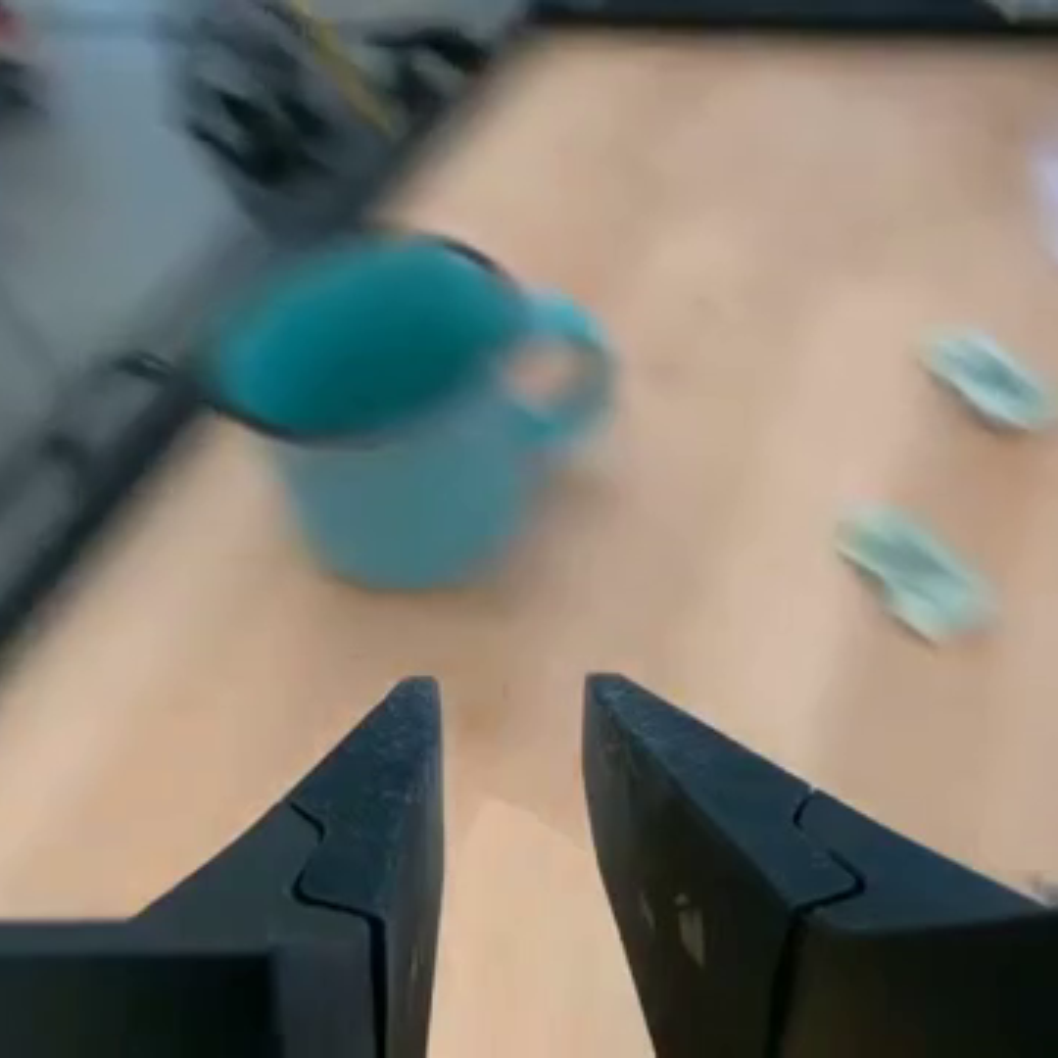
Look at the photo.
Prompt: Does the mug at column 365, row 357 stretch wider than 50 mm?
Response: yes

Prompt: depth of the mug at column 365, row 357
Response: roughly 389 mm

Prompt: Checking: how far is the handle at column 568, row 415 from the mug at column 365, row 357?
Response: roughly 86 mm

